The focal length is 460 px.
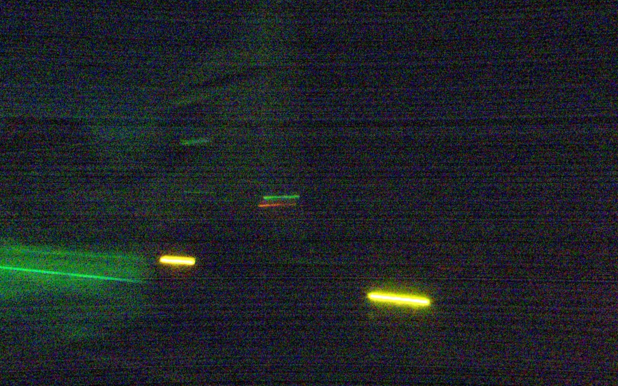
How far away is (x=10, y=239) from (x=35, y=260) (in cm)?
698

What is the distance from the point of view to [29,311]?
660 cm

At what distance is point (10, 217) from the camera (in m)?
19.4

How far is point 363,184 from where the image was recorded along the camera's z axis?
504 centimetres

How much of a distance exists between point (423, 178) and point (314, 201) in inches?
47.5

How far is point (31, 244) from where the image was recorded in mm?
18841

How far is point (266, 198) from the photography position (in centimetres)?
506

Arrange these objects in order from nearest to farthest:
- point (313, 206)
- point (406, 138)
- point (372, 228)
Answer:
point (406, 138), point (313, 206), point (372, 228)

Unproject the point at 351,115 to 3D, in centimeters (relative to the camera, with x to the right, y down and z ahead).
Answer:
(40, -71, 445)

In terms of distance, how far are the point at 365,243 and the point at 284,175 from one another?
1.17 meters

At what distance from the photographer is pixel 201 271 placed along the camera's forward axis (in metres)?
5.55

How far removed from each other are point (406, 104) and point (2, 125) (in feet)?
109

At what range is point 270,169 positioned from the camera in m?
5.04

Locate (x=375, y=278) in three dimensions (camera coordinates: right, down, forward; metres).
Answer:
(0.60, 0.75, 4.23)

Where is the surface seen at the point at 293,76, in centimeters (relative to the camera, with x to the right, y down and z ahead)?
(-17, -118, 495)

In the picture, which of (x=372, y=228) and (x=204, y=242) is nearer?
(x=204, y=242)

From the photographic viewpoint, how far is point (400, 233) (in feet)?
13.5

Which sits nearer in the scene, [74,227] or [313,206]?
[313,206]

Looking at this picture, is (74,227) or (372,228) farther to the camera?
(74,227)

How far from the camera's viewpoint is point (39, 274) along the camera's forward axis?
1058cm

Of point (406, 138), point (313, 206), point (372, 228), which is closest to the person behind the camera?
point (406, 138)

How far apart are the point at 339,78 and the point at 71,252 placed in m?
15.1

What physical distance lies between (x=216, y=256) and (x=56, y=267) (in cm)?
882
